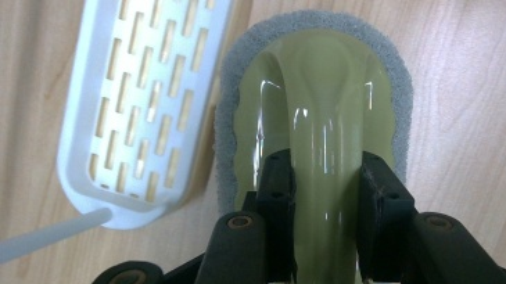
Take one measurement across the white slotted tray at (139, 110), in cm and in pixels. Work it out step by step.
True span ≈ 6.6 cm
Edge pixels: (68, 95), (202, 120)
Span in pixels = sqrt((202 - 68)^2 + (120 - 95)^2) = 136 px
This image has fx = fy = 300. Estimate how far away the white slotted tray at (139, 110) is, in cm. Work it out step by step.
Distance from the camera = focal length * true span / span in pixels = 300 * 6.6 / 136 = 14.6 cm
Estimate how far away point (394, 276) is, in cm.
8.2
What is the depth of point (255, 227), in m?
0.071
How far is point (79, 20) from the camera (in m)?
0.170
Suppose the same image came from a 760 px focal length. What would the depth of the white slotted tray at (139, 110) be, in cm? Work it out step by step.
Distance from the camera = focal length * true span / span in pixels = 760 * 6.6 / 136 = 36.9 cm
